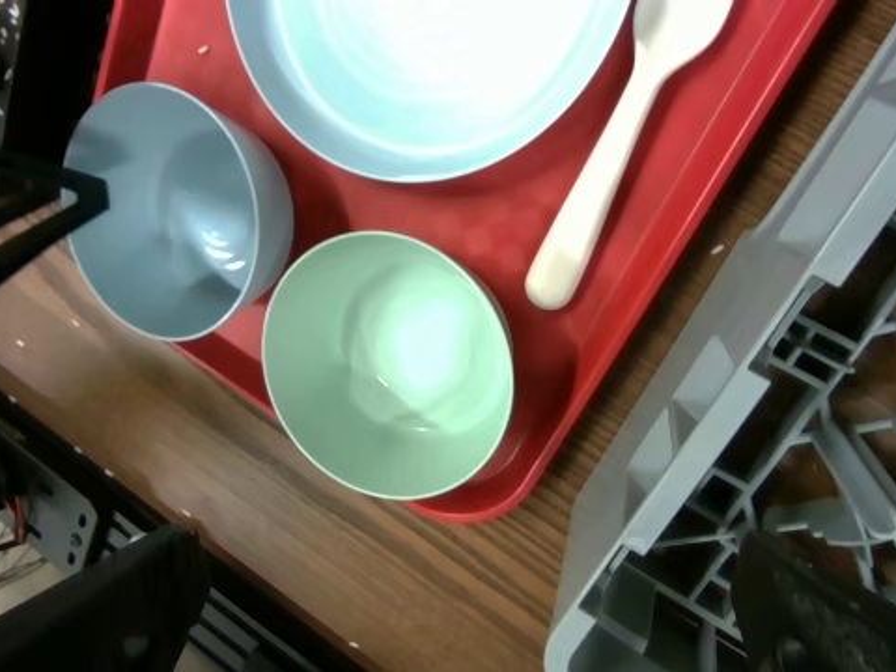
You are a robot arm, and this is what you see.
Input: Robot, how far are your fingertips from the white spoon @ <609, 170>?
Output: approx. 0.193 metres
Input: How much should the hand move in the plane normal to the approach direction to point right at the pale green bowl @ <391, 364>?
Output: 0.038 metres left / 0.071 metres down
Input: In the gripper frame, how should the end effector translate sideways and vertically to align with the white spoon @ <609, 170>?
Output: 0.059 metres right / 0.029 metres up
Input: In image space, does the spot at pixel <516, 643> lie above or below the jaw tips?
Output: below
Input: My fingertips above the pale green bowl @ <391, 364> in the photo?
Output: no
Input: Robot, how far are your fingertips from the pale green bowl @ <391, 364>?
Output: approx. 0.217 metres
